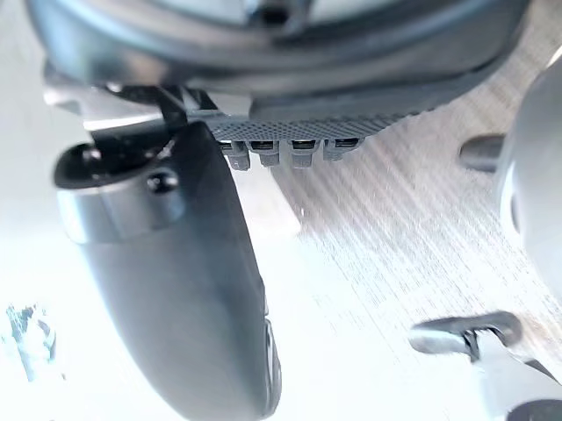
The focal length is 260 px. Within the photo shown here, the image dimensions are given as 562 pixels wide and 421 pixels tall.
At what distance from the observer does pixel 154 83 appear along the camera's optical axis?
0.05 m

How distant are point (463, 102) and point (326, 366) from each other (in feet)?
2.30

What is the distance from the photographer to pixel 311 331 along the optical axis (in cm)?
72.4

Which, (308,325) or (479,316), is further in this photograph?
(308,325)

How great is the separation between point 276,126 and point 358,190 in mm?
600

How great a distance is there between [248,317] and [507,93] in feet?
2.19

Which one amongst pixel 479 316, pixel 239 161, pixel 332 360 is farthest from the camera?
pixel 332 360

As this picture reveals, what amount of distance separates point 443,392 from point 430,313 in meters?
0.17

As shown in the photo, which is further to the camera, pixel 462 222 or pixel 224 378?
pixel 462 222

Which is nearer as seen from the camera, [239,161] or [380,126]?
[380,126]

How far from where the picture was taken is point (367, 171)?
2.073 feet

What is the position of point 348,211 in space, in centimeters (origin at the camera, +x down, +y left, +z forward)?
(-0.6, -15.9, 65.8)

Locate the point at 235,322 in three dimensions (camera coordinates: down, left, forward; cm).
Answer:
(2.7, 1.2, 6.5)

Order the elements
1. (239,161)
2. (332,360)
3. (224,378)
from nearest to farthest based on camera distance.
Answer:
(224,378), (239,161), (332,360)

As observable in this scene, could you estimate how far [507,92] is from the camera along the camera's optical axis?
500 millimetres

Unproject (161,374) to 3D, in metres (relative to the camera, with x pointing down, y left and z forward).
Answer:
(0.037, 0.028, 0.061)

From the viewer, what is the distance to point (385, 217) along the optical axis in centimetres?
61.7

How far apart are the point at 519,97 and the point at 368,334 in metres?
0.59

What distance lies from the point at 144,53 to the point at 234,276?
48 millimetres

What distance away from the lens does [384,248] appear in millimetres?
621

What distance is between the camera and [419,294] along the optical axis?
58.9 cm

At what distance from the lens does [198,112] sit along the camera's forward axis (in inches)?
2.46

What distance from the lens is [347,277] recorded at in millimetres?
667
